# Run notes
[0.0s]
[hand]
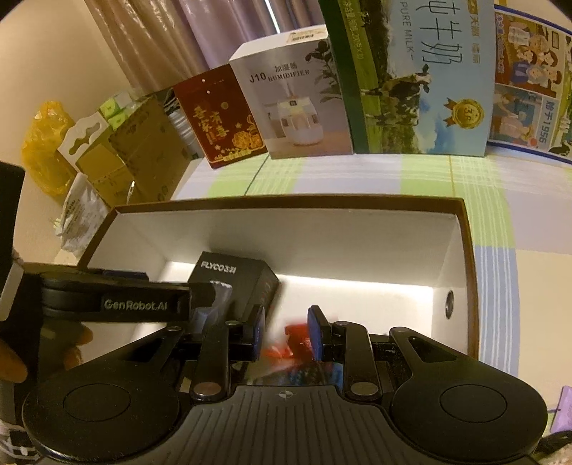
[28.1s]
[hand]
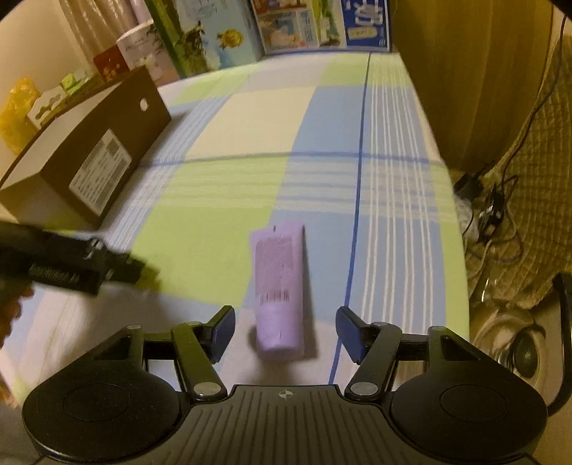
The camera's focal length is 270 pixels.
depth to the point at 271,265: 17 cm
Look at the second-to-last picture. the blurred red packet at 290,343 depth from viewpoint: 22 cm
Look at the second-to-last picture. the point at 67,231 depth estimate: 74 cm
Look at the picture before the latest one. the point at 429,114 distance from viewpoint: 27 cm
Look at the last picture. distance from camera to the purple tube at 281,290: 15 cm
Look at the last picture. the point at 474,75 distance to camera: 45 cm
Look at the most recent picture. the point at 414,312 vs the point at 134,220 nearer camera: the point at 414,312
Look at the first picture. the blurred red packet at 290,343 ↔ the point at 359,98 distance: 29 cm
